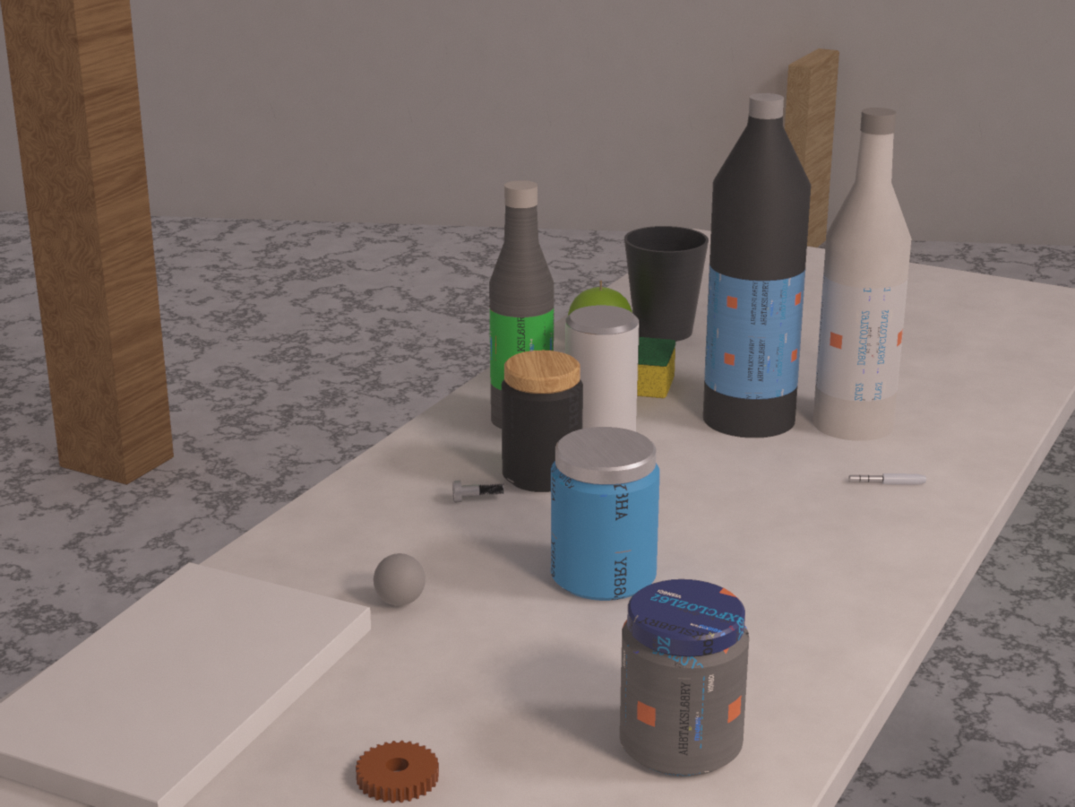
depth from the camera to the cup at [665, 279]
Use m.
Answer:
1.75 meters
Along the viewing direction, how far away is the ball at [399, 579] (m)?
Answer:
1.27 meters
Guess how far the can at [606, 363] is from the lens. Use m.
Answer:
1.50 meters
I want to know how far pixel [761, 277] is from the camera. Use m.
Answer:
1.50 meters
